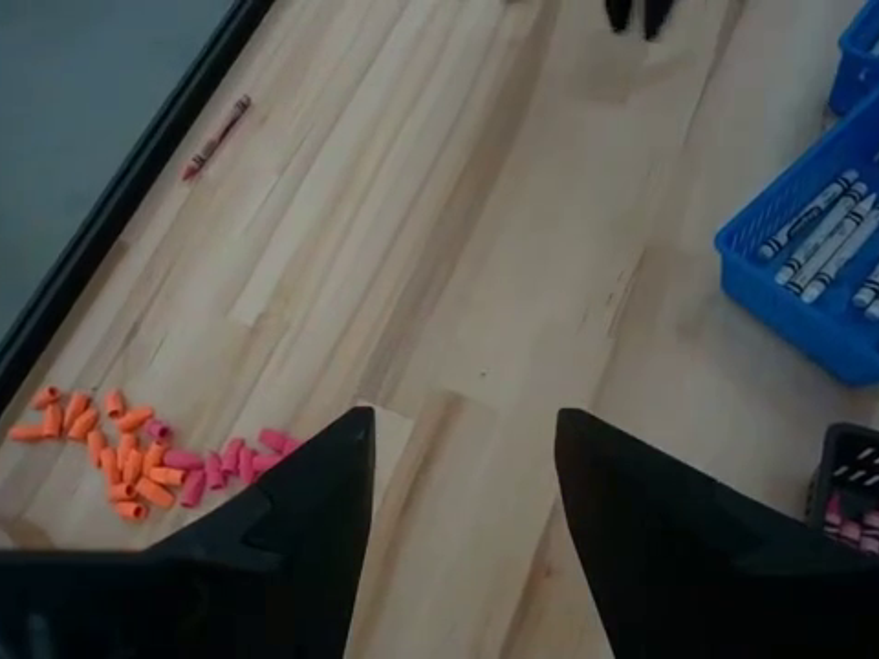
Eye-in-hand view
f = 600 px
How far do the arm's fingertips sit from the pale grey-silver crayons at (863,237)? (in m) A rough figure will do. 0.35 meters
